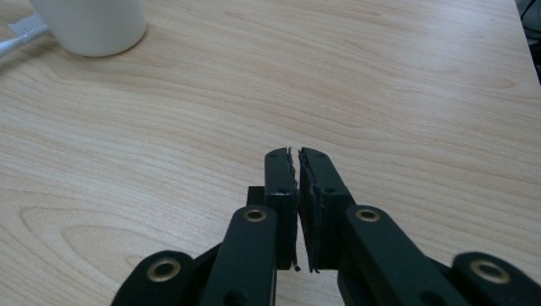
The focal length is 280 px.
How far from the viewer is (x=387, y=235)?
63 millimetres

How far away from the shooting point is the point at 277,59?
22.7 centimetres

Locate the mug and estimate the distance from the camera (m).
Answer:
(92, 22), 0.197 m

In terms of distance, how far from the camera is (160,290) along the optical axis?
52 mm

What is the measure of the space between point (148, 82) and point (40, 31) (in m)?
0.096

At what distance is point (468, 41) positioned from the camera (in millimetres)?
251

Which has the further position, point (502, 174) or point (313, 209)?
point (502, 174)

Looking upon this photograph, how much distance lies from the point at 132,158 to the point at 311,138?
113mm

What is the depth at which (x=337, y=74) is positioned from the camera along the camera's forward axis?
0.218m

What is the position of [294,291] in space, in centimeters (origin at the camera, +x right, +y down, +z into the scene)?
(1.1, 6.5, 12.9)

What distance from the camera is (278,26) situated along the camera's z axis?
0.832 ft

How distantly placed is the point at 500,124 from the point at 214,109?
202mm

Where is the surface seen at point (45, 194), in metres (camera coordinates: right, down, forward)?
(-0.125, 0.023, 0.153)

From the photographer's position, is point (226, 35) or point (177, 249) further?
point (226, 35)

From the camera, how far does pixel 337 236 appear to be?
0.253 ft

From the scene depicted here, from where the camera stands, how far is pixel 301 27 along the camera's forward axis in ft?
0.833

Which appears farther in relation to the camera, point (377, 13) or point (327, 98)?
point (377, 13)

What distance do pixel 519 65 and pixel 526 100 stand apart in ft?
0.147
